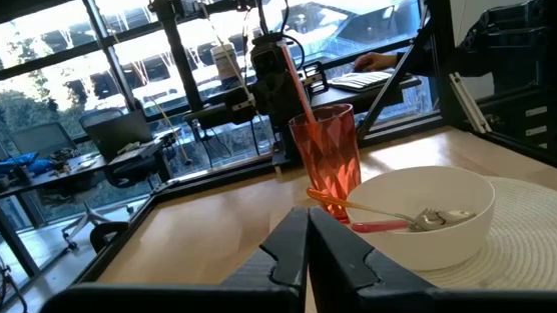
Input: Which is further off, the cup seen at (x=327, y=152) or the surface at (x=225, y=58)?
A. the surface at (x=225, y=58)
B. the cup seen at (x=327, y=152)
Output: A.
